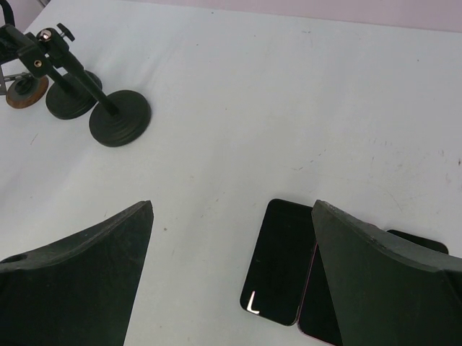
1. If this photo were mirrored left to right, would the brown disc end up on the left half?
No.
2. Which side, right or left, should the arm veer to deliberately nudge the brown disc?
Left.
